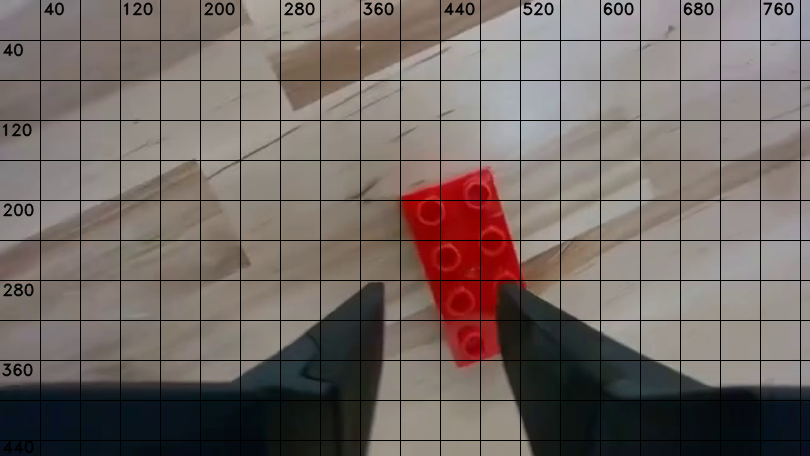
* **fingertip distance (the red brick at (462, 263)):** 0.040 meters
